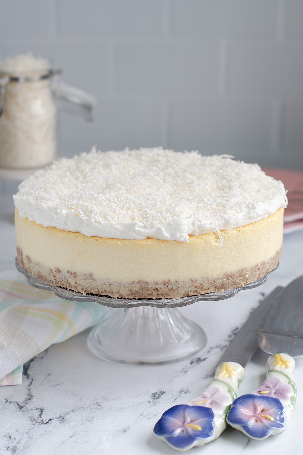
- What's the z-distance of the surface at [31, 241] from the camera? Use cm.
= 63.1
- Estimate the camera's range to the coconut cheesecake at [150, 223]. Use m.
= 0.581
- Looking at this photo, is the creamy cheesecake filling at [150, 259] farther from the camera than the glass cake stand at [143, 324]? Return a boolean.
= False
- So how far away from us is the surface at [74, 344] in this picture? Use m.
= 0.706
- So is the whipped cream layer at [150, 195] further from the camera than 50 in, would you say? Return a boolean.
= False
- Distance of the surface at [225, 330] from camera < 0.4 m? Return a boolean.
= False
